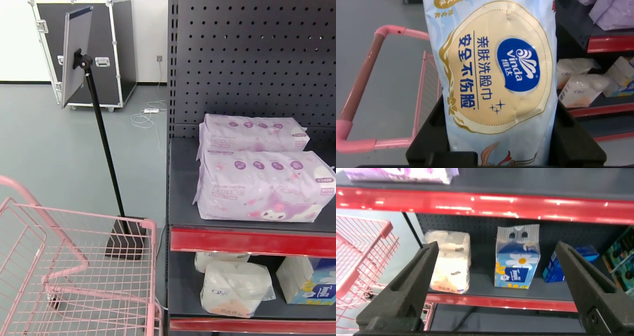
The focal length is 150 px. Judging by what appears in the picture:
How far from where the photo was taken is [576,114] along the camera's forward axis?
730mm

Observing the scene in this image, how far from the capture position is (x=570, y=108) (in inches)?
28.55

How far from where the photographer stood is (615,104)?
761 millimetres

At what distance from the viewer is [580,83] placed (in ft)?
2.045

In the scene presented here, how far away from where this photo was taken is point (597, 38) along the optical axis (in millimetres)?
394
